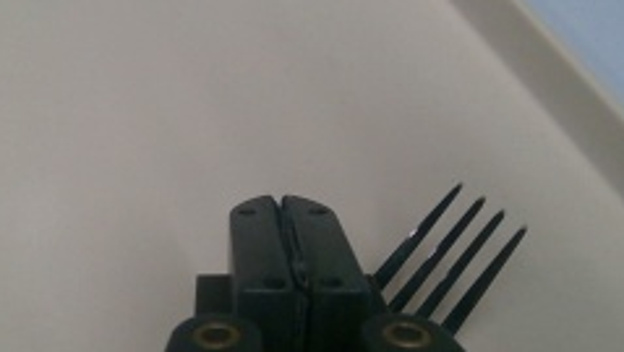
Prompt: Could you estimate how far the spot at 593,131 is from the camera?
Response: ~15.9 cm.

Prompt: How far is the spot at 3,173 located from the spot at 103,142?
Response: ~2.9 cm.

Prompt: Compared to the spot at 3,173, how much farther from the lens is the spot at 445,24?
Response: ~2.8 cm.

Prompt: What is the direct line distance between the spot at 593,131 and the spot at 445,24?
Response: ~5.1 cm.

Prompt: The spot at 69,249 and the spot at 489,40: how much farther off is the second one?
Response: ~3.0 cm.

